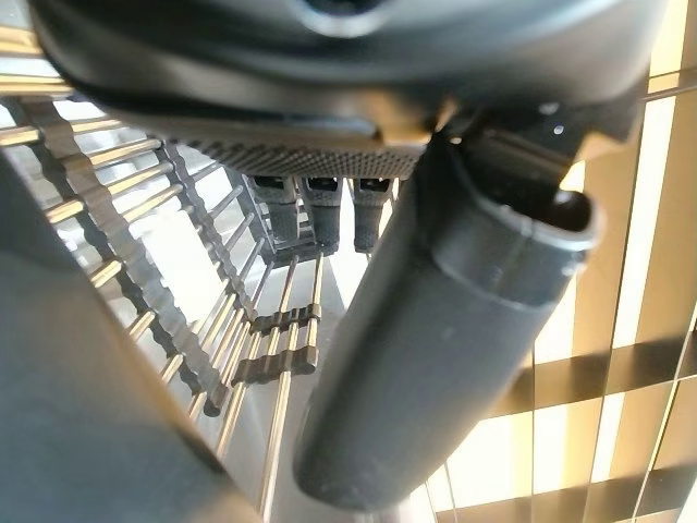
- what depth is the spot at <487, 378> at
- Approx. 6 cm
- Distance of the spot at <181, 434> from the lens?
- Approx. 7 cm
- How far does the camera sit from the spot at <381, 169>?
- Approx. 8 cm
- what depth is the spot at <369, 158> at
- Approx. 7 cm
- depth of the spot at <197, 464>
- Approx. 8 cm
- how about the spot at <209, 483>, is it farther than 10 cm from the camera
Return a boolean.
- False
